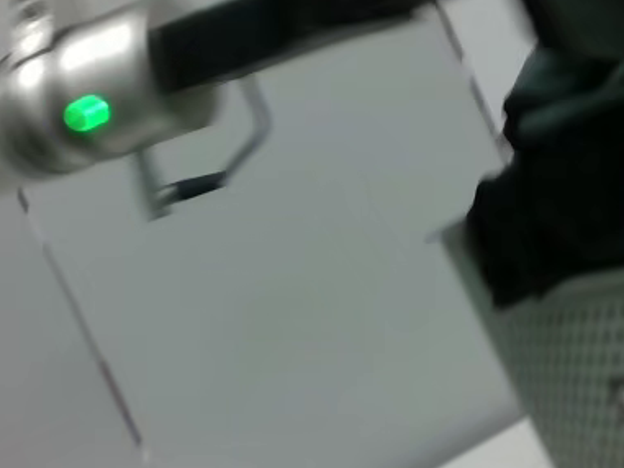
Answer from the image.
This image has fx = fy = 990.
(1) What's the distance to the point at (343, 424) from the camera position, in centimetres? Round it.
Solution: 82cm
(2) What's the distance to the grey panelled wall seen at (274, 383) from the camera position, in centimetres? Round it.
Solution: 81cm
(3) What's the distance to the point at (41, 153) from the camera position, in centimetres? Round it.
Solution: 44cm
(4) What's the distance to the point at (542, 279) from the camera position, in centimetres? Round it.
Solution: 42cm
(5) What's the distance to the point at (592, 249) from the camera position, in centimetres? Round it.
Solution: 41cm
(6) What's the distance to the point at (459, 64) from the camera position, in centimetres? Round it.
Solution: 90cm
